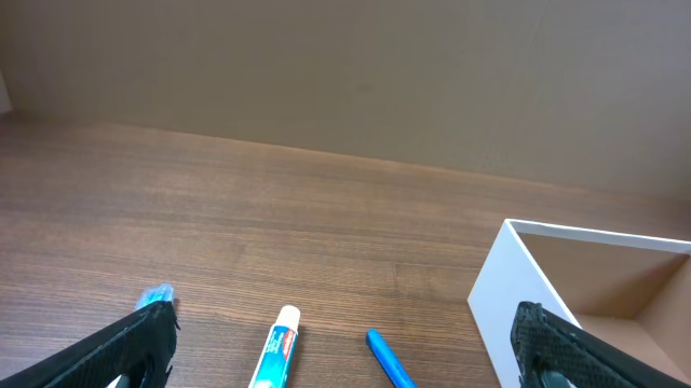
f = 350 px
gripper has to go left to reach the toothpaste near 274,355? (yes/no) Yes.
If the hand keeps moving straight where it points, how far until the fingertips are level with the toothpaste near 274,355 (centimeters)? 10.1 centimeters.
